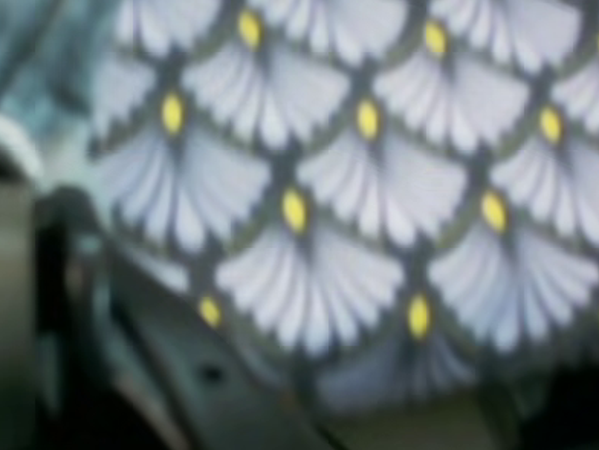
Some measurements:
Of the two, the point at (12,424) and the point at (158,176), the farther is the point at (158,176).
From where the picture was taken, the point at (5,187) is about 10.6 centimeters away.
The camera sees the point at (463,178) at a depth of 17.4 centimeters.
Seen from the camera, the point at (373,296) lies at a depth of 15.4 centimeters.
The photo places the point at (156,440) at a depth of 7.9 centimeters.
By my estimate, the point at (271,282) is 14.7 centimeters from the camera.
